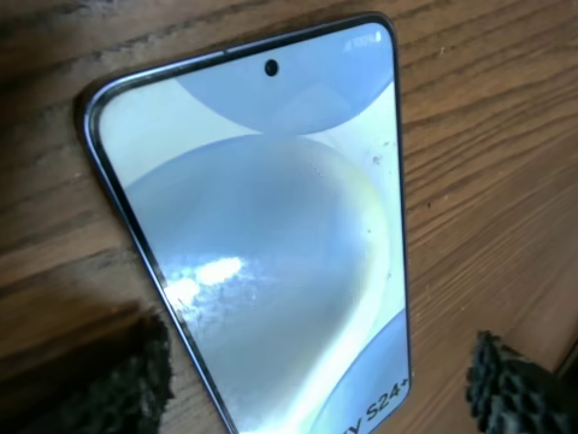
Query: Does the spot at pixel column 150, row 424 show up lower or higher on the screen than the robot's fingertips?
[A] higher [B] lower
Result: [B]
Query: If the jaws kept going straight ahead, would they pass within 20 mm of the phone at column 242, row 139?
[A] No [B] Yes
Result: [A]
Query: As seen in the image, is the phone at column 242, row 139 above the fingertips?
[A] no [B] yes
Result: [B]
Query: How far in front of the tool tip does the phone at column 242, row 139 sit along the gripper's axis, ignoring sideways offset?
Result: 12 mm
